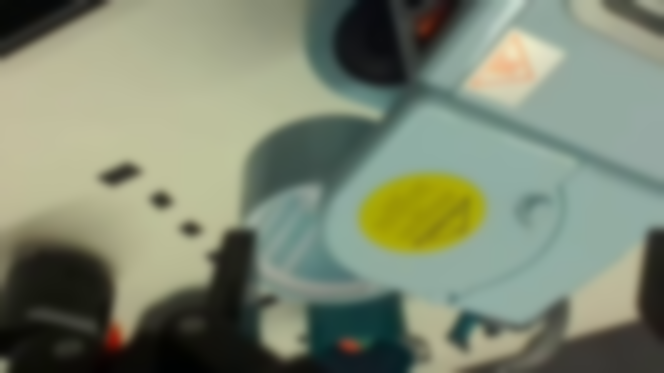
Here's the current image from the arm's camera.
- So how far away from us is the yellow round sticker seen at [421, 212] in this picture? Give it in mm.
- 369 millimetres
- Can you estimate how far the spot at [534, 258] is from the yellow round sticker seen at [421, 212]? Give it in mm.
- 81 millimetres
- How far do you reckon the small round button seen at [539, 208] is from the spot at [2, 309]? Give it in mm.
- 507 millimetres
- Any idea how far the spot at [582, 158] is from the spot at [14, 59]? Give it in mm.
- 411 millimetres
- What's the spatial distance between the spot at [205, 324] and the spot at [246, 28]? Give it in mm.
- 433 millimetres
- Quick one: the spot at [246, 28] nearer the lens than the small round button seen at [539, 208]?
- no
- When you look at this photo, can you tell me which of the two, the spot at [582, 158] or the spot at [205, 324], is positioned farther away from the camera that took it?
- the spot at [582, 158]
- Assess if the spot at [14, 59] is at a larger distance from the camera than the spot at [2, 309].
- no
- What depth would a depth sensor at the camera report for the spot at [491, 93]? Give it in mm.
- 319 millimetres
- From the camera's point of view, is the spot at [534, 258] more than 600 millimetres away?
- no
